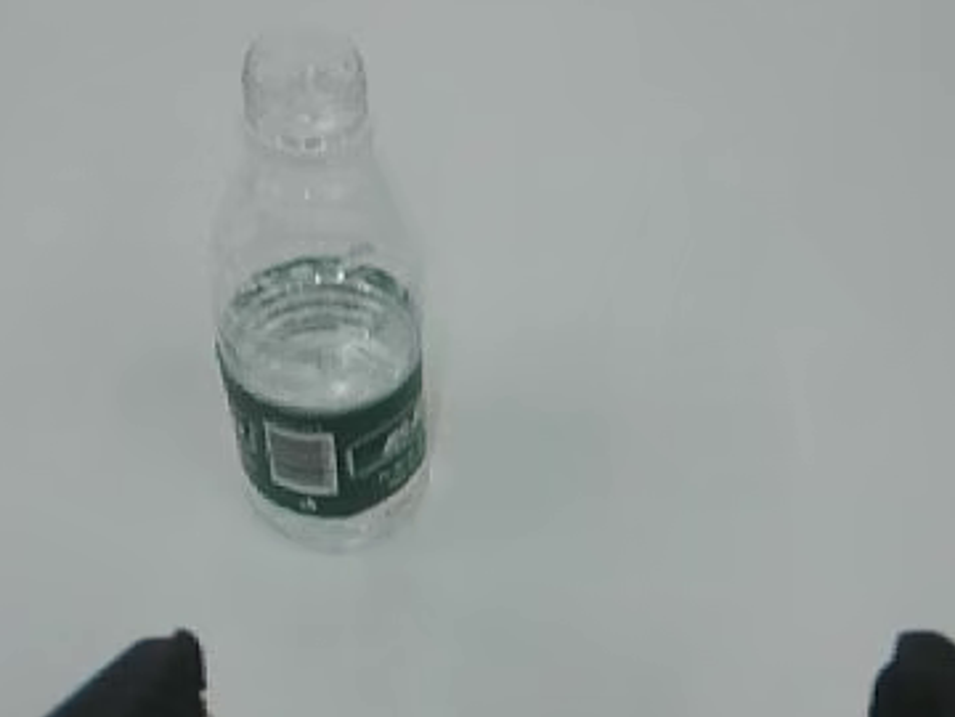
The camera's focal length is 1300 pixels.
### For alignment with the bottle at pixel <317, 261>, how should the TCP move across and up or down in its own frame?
Left by 0.052 m, then down by 0.034 m.

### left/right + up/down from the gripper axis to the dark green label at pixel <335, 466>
Left by 0.054 m, then down by 0.102 m.

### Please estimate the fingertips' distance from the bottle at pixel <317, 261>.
Approx. 0.238 m.

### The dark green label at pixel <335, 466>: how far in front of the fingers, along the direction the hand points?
Approx. 0.244 m.

